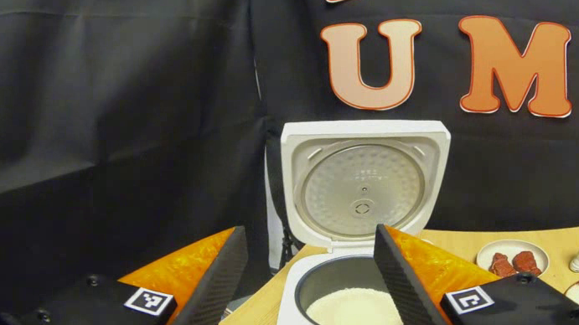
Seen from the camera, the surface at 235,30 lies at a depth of 0.859 m.
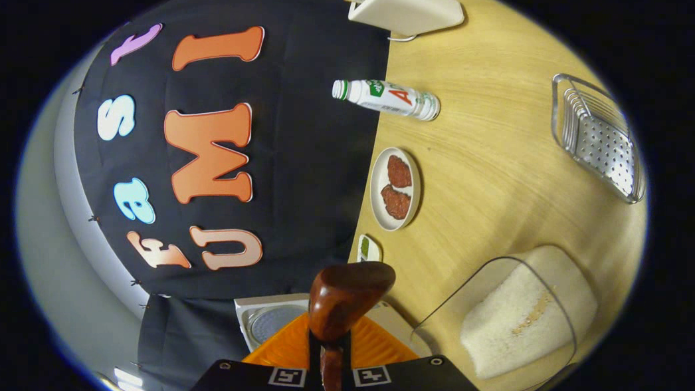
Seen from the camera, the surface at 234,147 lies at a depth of 0.600 m.
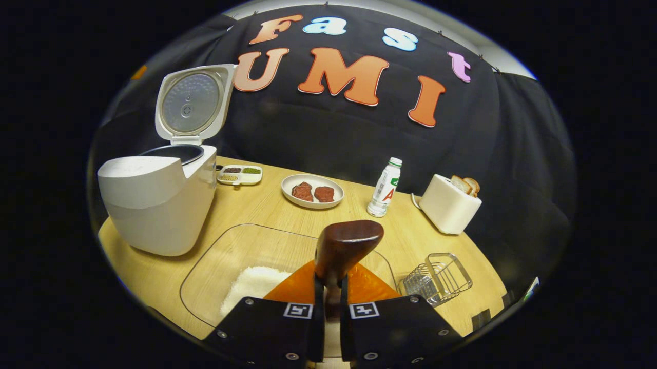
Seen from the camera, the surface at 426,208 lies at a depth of 0.553 m.
